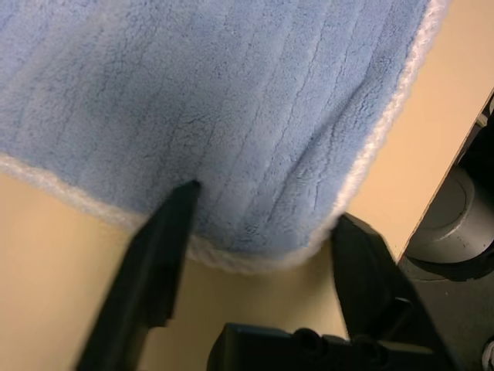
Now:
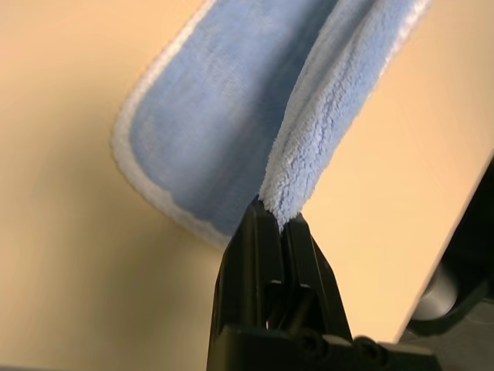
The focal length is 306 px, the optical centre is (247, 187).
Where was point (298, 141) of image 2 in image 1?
moved
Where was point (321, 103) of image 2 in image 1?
moved
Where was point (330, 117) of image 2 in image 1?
moved
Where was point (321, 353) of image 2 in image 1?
on the gripper
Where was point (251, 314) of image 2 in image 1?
on the gripper
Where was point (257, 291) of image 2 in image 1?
on the gripper
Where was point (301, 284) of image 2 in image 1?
on the gripper
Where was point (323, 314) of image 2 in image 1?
on the gripper
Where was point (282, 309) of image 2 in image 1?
on the gripper
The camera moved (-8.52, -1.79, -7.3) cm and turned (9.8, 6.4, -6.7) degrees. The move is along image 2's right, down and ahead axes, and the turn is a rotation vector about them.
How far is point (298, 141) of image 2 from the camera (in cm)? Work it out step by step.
In image 1: it moved, so can't triangulate
Estimated depth ≈ 10.9 cm
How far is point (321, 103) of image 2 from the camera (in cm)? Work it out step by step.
In image 1: it moved, so can't triangulate
Estimated depth ≈ 11.1 cm
